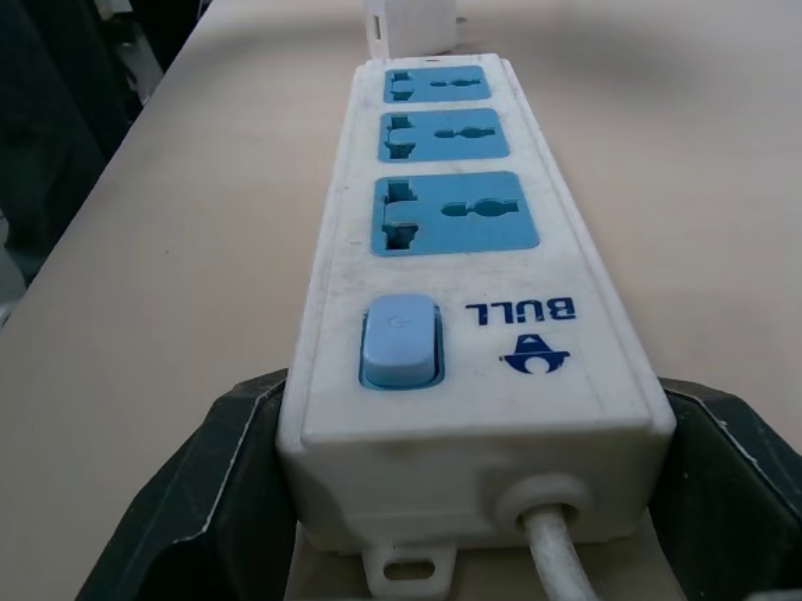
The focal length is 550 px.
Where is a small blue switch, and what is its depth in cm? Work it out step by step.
Position in the image: (398, 354)
Endpoints: (363, 341), (435, 341)
Span in pixels = 435 - 363 = 72 px
Actual span ≈ 1.0 cm
Distance from the camera = focal length · actual span / span in pixels = 550 · 1.0 / 72 = 7.6 cm
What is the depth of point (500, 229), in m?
0.104
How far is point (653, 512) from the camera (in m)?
0.081
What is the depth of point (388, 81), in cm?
16.1
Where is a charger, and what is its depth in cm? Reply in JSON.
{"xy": [476, 403], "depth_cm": 7.4}
